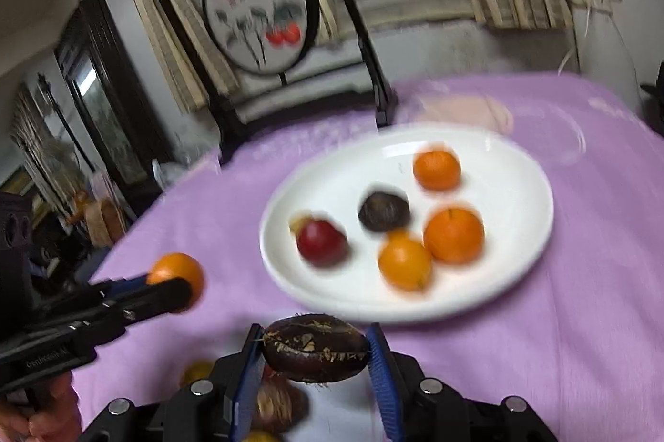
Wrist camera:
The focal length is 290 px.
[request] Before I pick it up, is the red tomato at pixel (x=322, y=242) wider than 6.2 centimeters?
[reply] No
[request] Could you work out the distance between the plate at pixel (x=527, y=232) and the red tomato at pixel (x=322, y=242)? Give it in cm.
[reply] It's about 15.5 centimeters.
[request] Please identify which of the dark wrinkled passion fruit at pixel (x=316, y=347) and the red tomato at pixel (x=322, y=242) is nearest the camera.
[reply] Going with the dark wrinkled passion fruit.
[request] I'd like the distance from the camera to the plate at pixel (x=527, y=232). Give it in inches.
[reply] That's 6.8 inches.
